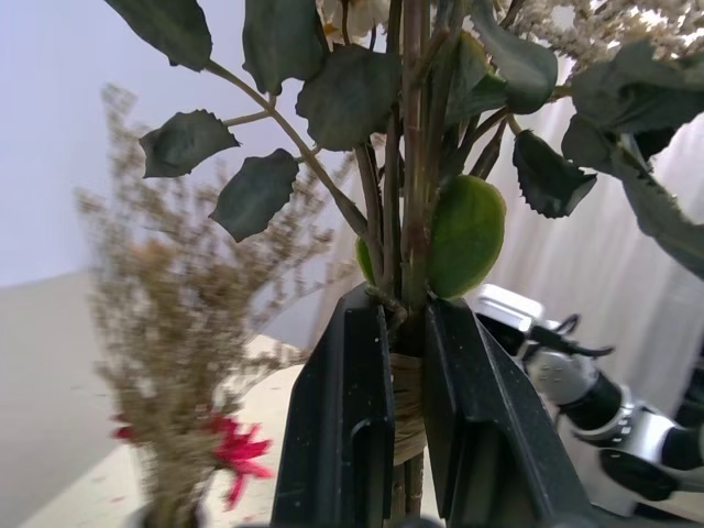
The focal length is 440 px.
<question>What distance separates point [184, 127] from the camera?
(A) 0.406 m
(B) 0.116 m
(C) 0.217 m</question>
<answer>(B)</answer>
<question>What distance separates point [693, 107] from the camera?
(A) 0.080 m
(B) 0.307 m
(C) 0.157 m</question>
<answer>(A)</answer>
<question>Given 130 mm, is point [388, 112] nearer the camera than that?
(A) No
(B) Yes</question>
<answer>(B)</answer>
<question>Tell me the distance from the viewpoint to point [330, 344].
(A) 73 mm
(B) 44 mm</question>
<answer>(A)</answer>
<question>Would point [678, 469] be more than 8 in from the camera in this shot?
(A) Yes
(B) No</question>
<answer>(A)</answer>
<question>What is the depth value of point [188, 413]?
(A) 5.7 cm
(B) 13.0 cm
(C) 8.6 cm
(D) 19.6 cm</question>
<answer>(D)</answer>
